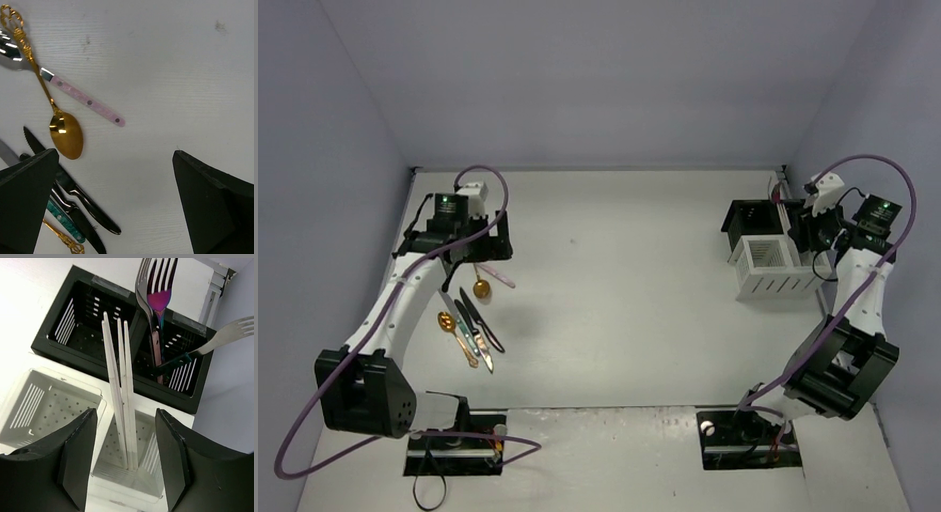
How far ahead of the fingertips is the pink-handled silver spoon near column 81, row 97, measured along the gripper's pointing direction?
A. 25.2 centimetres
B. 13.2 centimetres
B

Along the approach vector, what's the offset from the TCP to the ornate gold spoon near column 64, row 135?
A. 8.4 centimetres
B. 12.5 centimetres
A

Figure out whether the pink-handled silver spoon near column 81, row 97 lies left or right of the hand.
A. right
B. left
B

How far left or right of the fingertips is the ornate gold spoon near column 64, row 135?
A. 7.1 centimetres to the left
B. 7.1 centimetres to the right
A

